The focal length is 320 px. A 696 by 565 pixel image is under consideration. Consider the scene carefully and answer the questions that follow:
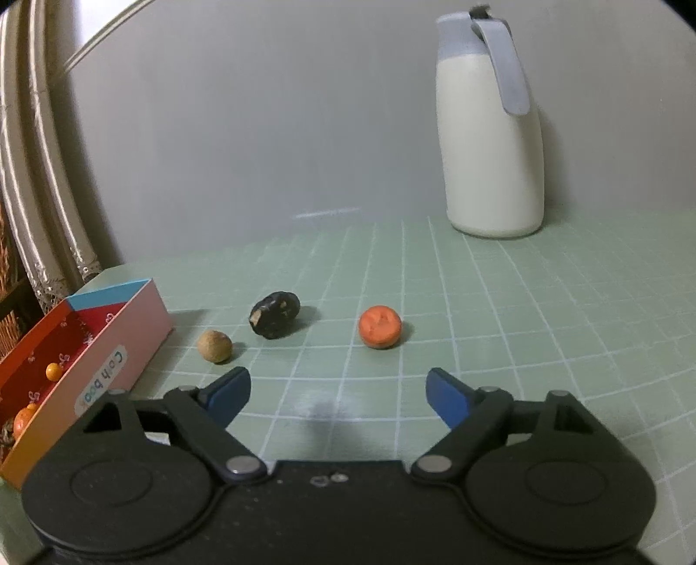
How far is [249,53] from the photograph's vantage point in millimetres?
390

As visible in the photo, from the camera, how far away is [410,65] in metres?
0.363

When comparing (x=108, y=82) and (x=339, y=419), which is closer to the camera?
(x=339, y=419)

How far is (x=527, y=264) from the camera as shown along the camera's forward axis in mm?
280

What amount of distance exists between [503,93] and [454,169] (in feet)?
0.393

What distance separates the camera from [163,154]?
50.4 cm

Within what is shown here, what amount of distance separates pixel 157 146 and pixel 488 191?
56.7cm

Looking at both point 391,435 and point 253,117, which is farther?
point 253,117

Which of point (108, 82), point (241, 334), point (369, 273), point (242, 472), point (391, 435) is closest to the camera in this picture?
point (242, 472)

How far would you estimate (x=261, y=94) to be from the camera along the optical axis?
1.389 feet

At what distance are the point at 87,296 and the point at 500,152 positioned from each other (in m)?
0.489

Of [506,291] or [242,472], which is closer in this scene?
[242,472]

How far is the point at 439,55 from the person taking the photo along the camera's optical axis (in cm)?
28.1

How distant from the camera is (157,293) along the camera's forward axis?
0.286m

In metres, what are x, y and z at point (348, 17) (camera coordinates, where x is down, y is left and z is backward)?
(-0.401, -0.012, -0.339)

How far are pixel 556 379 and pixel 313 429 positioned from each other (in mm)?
150

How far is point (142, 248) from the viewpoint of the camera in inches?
24.61

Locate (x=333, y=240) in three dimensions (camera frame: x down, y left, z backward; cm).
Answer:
(-7.4, 0.8, -42.9)

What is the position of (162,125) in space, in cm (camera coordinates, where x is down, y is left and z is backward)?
(-31.6, 33.0, -47.5)

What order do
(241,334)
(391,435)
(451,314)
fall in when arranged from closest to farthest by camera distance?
(391,435), (451,314), (241,334)

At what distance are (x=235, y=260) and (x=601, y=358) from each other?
43.5 cm

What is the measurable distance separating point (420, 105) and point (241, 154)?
29.2 centimetres

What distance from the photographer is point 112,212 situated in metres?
0.596
